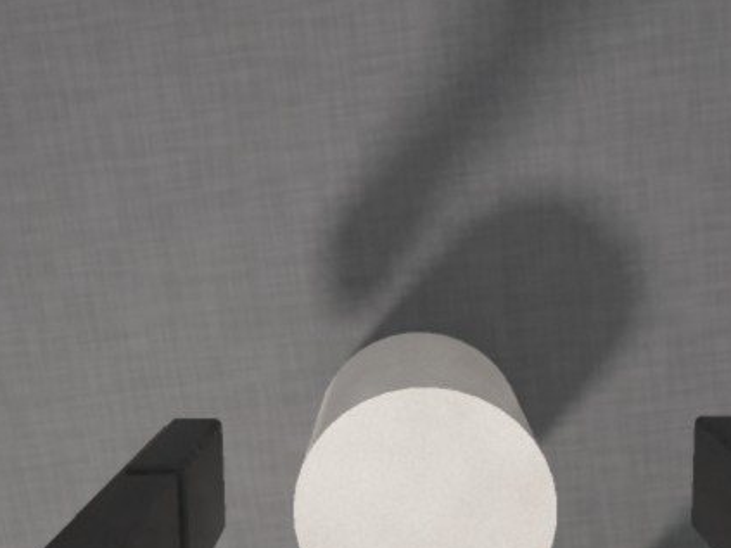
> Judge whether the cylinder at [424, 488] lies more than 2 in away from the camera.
Yes.
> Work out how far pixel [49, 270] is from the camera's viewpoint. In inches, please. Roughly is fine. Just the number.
6
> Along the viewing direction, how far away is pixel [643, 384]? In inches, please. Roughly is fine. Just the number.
6
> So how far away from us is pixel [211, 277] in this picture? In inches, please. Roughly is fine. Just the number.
6
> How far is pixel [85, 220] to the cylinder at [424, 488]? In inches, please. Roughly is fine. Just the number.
4
